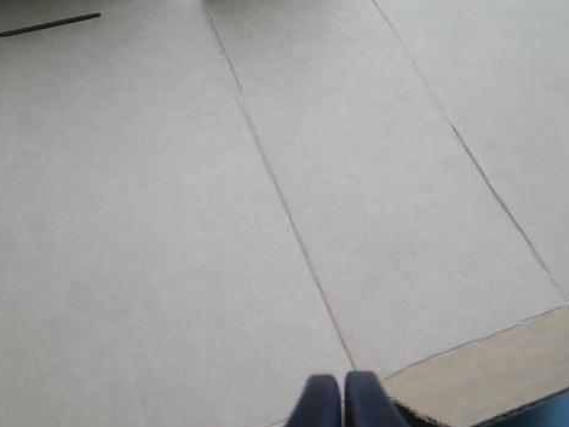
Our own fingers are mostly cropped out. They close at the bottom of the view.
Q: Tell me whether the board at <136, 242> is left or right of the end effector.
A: left
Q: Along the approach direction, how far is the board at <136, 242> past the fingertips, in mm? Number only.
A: 169
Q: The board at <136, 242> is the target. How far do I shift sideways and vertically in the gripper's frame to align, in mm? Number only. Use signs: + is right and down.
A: -95, 21
